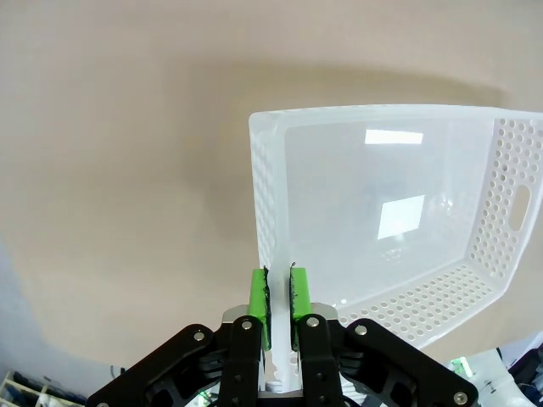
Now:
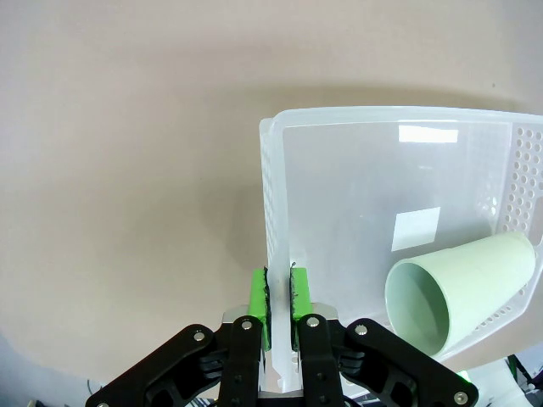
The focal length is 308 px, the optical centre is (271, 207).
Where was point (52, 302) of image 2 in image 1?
[129, 296]
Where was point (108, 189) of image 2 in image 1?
[246, 186]
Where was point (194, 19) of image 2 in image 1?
[371, 39]
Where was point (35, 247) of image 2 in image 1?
[123, 238]
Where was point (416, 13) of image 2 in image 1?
[517, 77]
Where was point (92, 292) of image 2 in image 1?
[190, 287]
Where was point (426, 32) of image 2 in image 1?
[520, 93]
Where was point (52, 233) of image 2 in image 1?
[154, 225]
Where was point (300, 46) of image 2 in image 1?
[446, 88]
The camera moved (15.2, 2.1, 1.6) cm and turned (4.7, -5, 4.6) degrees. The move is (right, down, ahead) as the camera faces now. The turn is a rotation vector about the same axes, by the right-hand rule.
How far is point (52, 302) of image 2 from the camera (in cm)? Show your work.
In image 1: (129, 296)
Lens distortion: too large to triangulate
Depth ≈ 30.8 cm
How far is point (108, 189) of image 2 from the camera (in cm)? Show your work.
In image 1: (246, 186)
Lens distortion: too large to triangulate
Depth ≈ 25.7 cm
